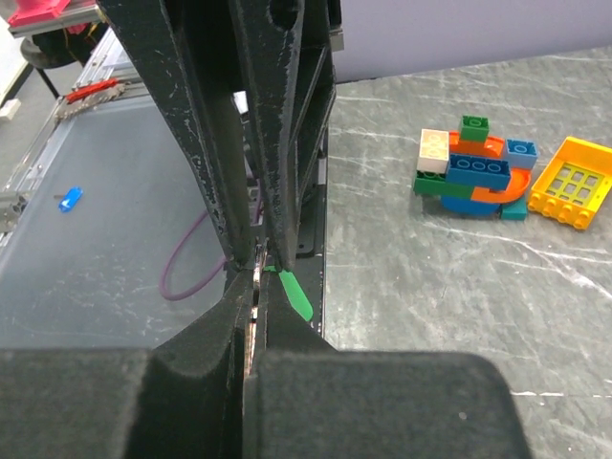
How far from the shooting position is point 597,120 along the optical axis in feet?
1.852

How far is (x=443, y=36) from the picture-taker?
67.9 cm

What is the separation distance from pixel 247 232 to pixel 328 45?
0.073 meters

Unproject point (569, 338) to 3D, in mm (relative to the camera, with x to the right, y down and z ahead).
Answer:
(247, 102, 408)

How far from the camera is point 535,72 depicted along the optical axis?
0.641 m

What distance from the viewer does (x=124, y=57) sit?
90.9 centimetres

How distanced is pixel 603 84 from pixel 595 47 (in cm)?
13.3

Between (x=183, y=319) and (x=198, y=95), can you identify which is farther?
(x=183, y=319)

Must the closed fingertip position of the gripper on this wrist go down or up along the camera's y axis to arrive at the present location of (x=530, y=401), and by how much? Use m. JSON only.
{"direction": "down", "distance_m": 0.134}

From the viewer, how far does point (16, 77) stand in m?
2.628

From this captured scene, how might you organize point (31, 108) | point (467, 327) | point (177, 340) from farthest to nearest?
point (31, 108), point (467, 327), point (177, 340)

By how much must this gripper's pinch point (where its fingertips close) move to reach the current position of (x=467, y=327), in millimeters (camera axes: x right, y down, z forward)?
(177, 80, 280)

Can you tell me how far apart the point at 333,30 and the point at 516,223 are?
40.7 centimetres

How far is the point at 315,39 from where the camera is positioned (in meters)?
0.146

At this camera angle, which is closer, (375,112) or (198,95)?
(198,95)

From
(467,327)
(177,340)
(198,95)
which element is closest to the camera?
(177,340)

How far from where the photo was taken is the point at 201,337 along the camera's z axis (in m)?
0.084

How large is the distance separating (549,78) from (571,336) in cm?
40.0

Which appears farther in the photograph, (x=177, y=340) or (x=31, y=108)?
(x=31, y=108)

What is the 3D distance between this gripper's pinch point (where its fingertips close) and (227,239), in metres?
0.022

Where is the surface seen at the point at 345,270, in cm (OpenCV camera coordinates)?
(4.5, 4.8, 49.0)

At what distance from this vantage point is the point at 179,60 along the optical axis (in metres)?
0.112

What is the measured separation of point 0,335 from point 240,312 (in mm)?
576

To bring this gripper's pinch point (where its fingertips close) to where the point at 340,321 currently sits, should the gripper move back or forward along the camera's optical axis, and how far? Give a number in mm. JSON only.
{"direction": "forward", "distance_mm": 304}

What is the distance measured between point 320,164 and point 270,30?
494mm

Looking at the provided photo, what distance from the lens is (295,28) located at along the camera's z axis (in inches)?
4.26

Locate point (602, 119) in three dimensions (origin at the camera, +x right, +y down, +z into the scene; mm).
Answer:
(384, -143, 563)
